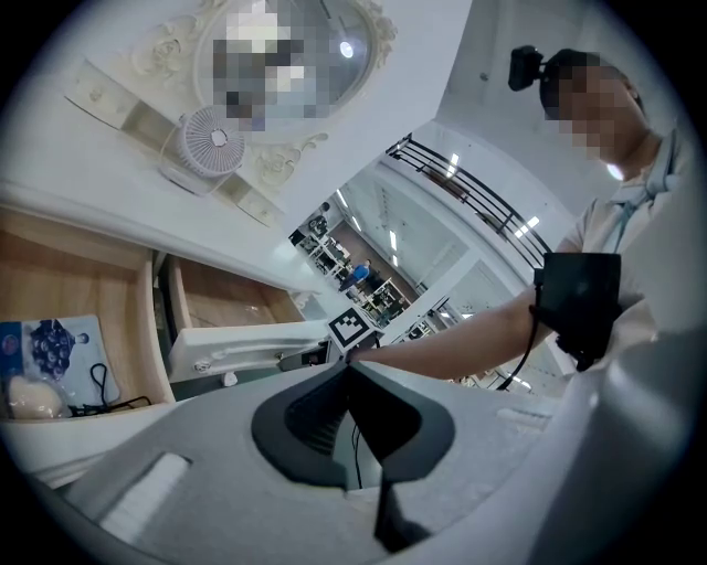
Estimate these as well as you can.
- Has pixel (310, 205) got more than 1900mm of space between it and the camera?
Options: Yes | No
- No
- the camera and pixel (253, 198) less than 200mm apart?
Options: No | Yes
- No
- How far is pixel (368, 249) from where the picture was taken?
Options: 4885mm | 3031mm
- 4885mm
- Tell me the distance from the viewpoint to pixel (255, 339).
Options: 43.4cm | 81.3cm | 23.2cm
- 23.2cm
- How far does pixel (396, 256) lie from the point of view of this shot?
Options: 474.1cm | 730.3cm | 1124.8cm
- 474.1cm
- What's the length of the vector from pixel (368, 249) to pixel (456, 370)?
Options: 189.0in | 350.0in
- 189.0in
